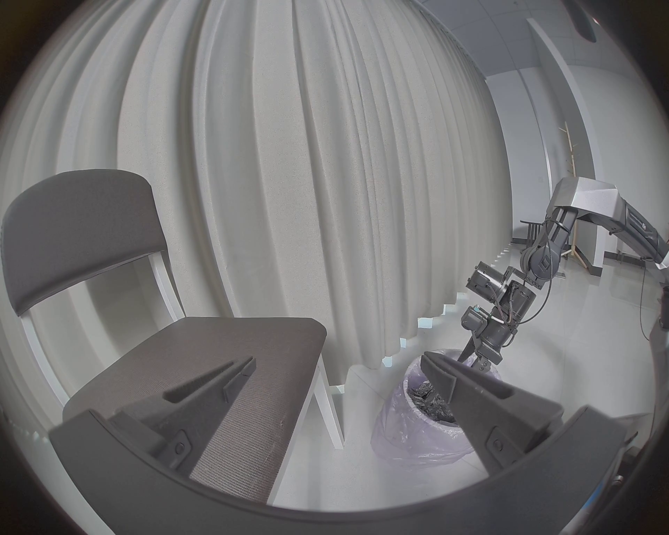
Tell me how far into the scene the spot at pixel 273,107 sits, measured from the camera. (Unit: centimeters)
37.3 cm or so.
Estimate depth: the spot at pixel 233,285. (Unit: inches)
Roughly 14.8 in from the viewpoint.
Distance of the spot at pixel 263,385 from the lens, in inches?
It's about 6.9 in away.
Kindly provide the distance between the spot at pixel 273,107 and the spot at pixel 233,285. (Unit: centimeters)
Roughly 47.7 cm.
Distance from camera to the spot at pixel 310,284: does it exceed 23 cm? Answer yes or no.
Yes.
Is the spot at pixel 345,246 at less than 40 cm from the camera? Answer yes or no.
No.
